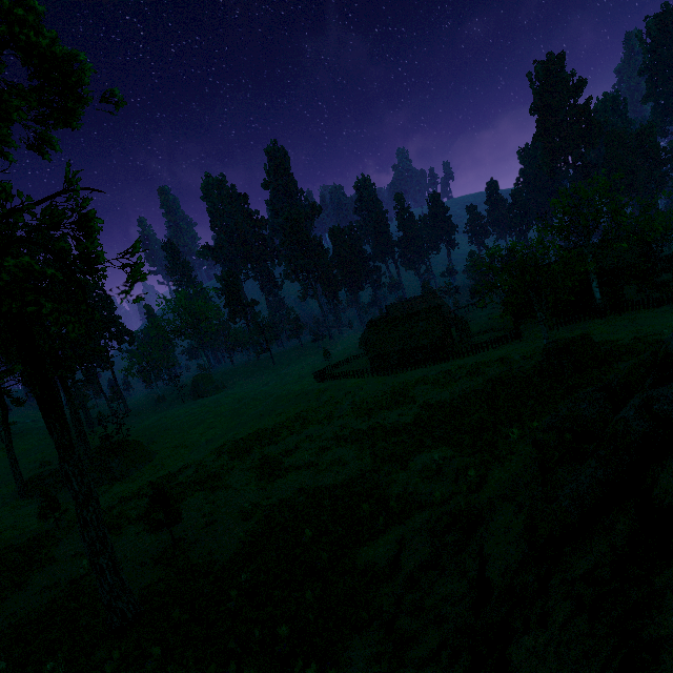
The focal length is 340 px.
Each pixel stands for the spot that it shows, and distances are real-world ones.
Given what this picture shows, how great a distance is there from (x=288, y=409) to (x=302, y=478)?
1942cm

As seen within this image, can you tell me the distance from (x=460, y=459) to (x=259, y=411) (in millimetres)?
35088

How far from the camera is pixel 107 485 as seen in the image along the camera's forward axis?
117 ft

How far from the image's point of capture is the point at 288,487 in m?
21.3

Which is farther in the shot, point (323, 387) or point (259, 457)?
point (323, 387)

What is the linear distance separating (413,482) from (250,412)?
3754cm

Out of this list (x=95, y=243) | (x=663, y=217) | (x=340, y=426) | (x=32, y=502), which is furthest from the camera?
(x=663, y=217)

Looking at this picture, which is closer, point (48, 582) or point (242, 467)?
point (48, 582)

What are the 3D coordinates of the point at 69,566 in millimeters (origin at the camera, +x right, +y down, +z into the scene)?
(-16005, 13795, 20203)

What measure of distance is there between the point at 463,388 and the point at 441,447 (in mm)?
15245

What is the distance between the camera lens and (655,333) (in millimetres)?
29172

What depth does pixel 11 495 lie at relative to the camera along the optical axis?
40.3m

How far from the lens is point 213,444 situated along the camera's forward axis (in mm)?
38156

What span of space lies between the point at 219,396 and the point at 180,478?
3865 centimetres

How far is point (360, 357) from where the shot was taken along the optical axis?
64.6 m

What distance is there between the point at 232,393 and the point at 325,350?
66.6 ft

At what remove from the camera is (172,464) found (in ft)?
120

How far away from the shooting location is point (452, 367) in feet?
127

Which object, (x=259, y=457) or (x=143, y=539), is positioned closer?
(x=143, y=539)

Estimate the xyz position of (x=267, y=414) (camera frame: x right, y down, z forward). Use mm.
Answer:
(-8629, 9815, 42156)

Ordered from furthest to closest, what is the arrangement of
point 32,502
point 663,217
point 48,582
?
point 663,217 → point 32,502 → point 48,582

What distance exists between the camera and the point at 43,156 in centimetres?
1228

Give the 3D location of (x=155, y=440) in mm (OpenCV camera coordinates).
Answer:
(-25757, 14708, 47781)
